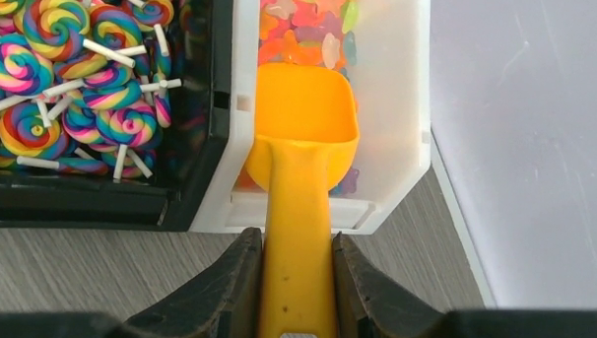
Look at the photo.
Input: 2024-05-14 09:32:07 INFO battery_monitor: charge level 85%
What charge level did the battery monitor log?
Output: The battery monitor logged a charge level of 85%.
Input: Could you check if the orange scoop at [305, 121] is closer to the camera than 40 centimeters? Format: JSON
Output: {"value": true}
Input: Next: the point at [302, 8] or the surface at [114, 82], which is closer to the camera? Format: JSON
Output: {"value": "surface at [114, 82]"}
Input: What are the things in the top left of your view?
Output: Rainbow swirl lollipops
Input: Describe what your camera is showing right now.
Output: My dark gripper is holding a yellow-orange tool over a white container of colourful candies, next to a black bin of swirly lollipops on a grey wood-grain surface.
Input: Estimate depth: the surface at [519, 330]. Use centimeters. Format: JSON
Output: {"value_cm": 3.2}
